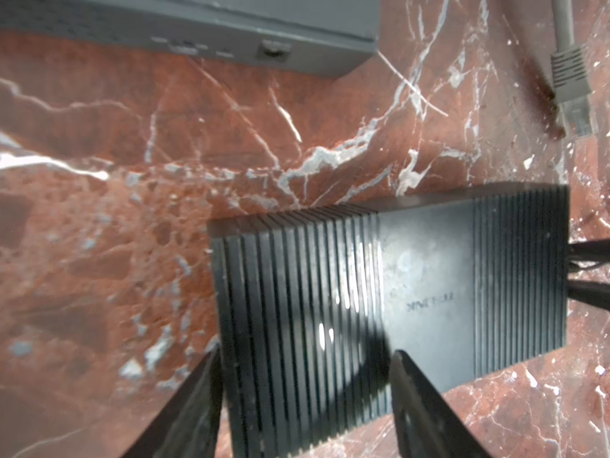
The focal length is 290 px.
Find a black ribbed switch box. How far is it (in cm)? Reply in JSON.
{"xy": [435, 275], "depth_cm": 9.9}
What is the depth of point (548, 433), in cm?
17.1
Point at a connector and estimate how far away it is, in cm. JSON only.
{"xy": [570, 82], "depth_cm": 13.8}
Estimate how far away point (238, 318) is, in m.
0.078
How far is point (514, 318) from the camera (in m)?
0.113
